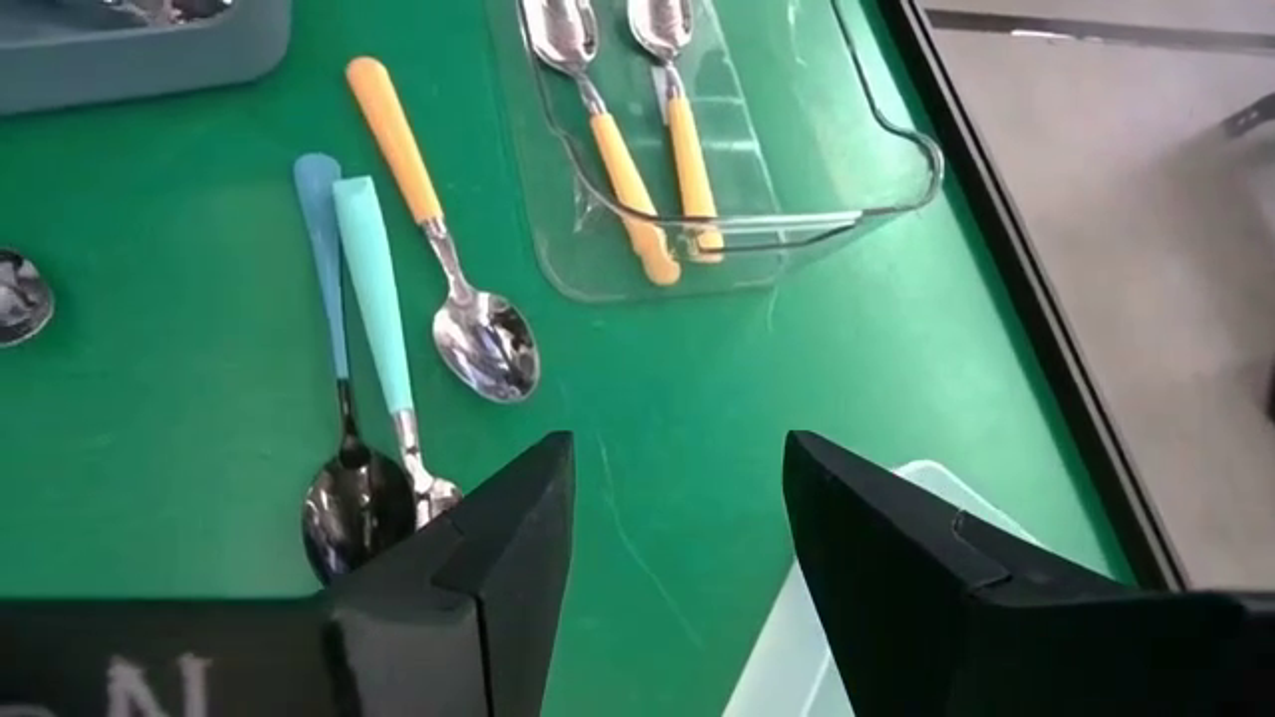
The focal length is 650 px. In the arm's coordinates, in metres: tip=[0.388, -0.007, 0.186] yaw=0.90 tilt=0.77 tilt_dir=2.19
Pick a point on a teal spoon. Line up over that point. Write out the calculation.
Teal spoon: pixel (381, 299)
Spot straight below the gripper: (545, 553)
Offset right in the image ≈ -0.079 m
Offset up in the image ≈ 0.101 m
Image right, in the arm's axes = (cos(yaw), sin(yaw)) = (cos(0.90), sin(0.90)) = (0.622, 0.783)
Image up, in the arm's axes = (-sin(yaw), cos(yaw)) = (-0.783, 0.622)
Move = offset right * image right + offset up * image up = -0.079 * (0.622, 0.783) + 0.101 * (-0.783, 0.622) = (-0.128, 0.001) m
Target = tip + move = (0.388, -0.007) + (-0.128, 0.001) = (0.260, -0.006) m
Length of the move = sqrt((-0.128)^2 + 0.001^2) = 0.128 m
Lined up already (within 0.02 m)? 0.128 >= 0.02, so no
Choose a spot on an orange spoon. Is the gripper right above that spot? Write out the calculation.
Orange spoon: pixel (429, 200)
Spot straight below the gripper: (545, 553)
Offset right in the image ≈ -0.065 m
Offset up in the image ≈ 0.155 m
Image right, in the arm's axes = (cos(yaw), sin(yaw)) = (cos(0.90), sin(0.90)) = (0.622, 0.783)
Image up, in the arm's axes = (-sin(yaw), cos(yaw)) = (-0.783, 0.622)
Move = offset right * image right + offset up * image up = -0.065 * (0.622, 0.783) + 0.155 * (-0.783, 0.622) = (-0.162, 0.046) m
Target = tip + move = (0.388, -0.007) + (-0.162, 0.046) = (0.226, 0.039) m
Length of the move = sqrt((-0.162)^2 + 0.046^2) = 0.168 m
Lined up (within 0.02 m)? 0.168 >= 0.02, so no
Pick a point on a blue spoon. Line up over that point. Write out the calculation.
Blue spoon: pixel (323, 261)
Spot straight below the gripper: (545, 553)
Offset right in the image ≈ -0.106 m
Offset up in the image ≈ 0.119 m
Image right, in the arm's axes = (cos(yaw), sin(yaw)) = (cos(0.90), sin(0.90)) = (0.622, 0.783)
Image up, in the arm's axes = (-sin(yaw), cos(yaw)) = (-0.783, 0.622)
Move = offset right * image right + offset up * image up = -0.106 * (0.622, 0.783) + 0.119 * (-0.783, 0.622) = (-0.159, -0.009) m
Target = tip + move = (0.388, -0.007) + (-0.159, -0.009) = (0.229, -0.016) m
Length of the move = sqrt((-0.159)^2 + (-0.009)^2) = 0.159 m
Lined up already (within 0.02 m)? 0.159 >= 0.02, so no
